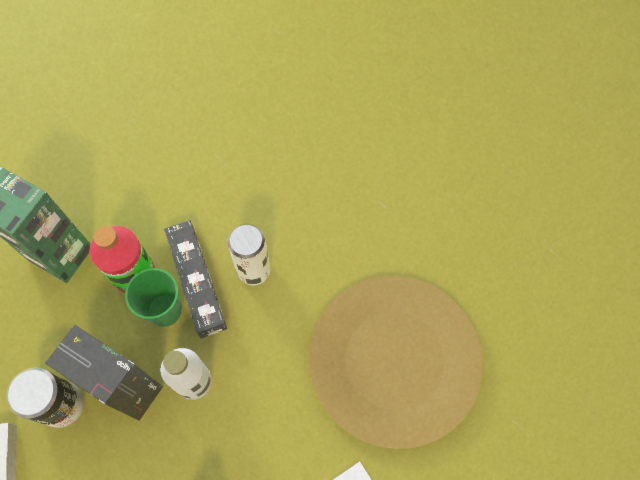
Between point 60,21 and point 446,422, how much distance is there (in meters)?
0.97

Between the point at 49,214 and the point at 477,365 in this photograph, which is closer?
the point at 49,214

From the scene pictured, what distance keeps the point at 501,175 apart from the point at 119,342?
67.3cm

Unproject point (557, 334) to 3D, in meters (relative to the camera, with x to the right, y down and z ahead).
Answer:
(0.365, 0.145, 1.059)

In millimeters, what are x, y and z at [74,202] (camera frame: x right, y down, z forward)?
(-404, -62, 1135)

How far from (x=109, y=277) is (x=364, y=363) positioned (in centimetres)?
39.8

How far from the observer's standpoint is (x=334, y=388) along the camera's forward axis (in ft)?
3.33

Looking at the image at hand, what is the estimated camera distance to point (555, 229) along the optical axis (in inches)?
44.15

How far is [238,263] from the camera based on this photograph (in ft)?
3.26

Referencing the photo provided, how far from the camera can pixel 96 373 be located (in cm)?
85.7

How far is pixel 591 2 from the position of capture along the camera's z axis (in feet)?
4.22

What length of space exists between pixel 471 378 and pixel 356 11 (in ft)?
2.29

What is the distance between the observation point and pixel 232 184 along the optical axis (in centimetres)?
114.8

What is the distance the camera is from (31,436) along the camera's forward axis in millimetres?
1000

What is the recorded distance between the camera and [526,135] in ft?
3.88

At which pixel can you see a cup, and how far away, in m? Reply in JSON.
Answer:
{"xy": [154, 297], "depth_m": 1.068}

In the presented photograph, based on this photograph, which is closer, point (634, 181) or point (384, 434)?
point (384, 434)

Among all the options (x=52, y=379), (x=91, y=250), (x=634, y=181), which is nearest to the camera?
(x=52, y=379)
